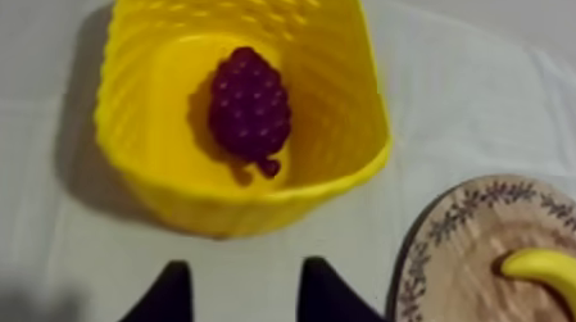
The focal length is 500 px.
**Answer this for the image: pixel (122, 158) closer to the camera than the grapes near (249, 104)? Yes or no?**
Yes.

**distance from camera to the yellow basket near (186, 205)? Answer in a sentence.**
I'd say 30.0 centimetres.

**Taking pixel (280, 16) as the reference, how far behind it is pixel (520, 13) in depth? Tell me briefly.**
Looks like 13.8 centimetres.

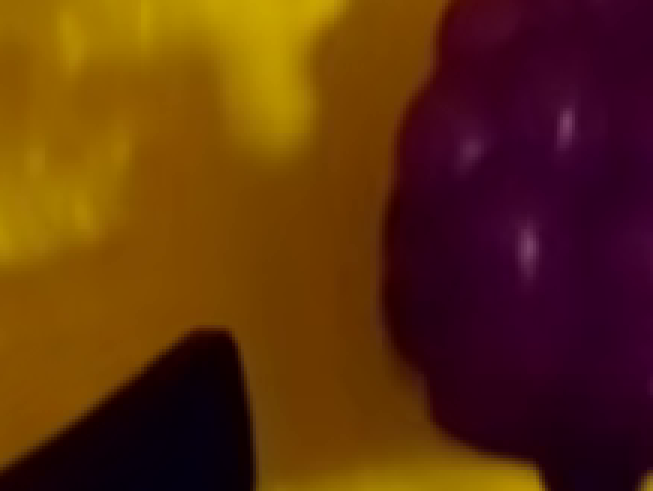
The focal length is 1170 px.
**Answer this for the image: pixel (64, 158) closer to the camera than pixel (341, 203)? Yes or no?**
Yes.

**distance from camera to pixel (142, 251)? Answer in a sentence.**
I'd say 20.1 centimetres.

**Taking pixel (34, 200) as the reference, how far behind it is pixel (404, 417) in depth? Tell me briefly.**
Looks like 4.4 centimetres.

